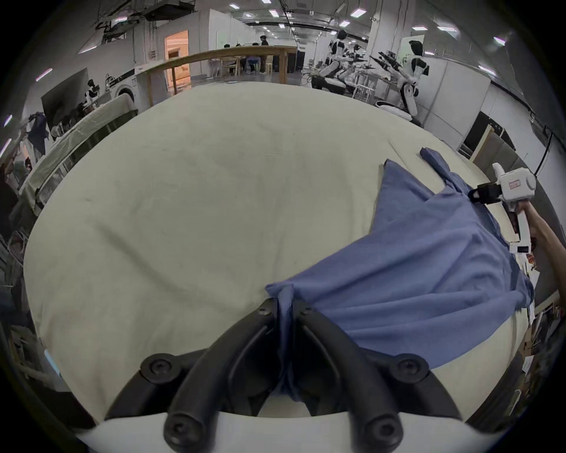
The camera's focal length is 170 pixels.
**Question:** Compute the depth of point (376,192) in camera coordinates. Use mm.
**Answer:** around 184 millimetres

**Question:** which one is more distant point (334,221) or point (345,85)
**Answer:** point (345,85)

**Question:** distance camera point (280,103)
Use mm.
**Answer:** around 391 millimetres

**Question:** How far into the scene is point (230,188), counting from the camera? Use mm.
**Answer:** around 165 millimetres

